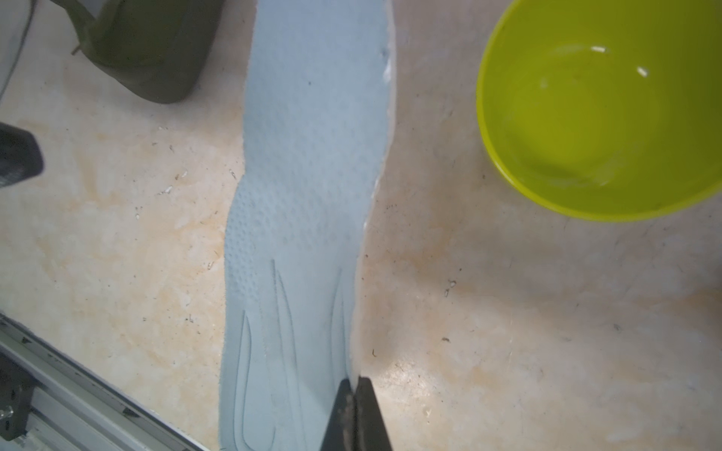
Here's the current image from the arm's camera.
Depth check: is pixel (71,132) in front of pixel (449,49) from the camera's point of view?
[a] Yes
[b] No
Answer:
b
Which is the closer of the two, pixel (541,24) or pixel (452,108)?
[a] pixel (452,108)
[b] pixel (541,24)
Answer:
b
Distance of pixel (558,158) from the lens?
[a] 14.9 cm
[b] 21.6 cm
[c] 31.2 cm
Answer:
a
